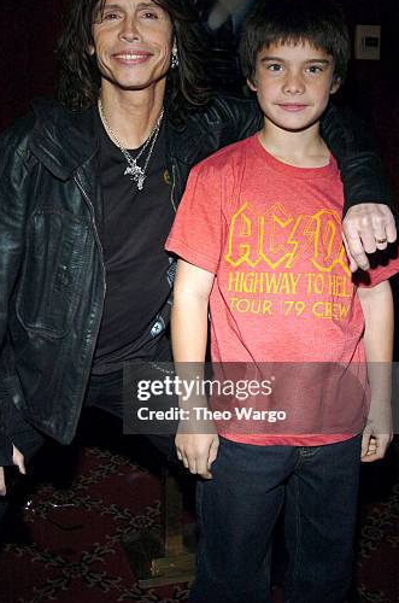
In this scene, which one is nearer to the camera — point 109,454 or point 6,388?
point 6,388

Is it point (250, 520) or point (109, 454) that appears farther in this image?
point (109, 454)

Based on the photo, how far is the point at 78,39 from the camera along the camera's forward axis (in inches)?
76.5

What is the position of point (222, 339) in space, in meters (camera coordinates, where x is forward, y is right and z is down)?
(1.70, 0.05, 0.09)

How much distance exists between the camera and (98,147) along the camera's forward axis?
1858mm

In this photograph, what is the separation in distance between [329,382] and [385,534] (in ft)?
4.28

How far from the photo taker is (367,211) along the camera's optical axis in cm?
158

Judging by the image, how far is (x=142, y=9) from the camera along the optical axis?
73.6 inches

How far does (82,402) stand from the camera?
73.9 inches

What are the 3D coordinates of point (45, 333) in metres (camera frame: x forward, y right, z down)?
(1.85, -0.39, 0.08)

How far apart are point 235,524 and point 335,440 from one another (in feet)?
0.97

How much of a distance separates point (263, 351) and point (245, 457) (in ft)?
0.80

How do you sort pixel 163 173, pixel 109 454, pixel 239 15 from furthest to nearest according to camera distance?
pixel 239 15 → pixel 109 454 → pixel 163 173

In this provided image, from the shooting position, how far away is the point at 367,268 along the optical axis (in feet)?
5.09

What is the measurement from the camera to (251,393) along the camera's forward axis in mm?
1701

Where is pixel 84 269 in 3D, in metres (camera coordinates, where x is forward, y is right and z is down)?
(1.82, -0.28, -0.08)

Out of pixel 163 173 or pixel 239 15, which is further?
pixel 239 15

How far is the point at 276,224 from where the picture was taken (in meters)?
1.67

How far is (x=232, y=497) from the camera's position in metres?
1.69

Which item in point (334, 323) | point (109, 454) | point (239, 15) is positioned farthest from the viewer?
point (239, 15)

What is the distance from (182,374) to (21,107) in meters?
2.76

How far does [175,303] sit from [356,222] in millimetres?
434

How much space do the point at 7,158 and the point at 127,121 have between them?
35cm
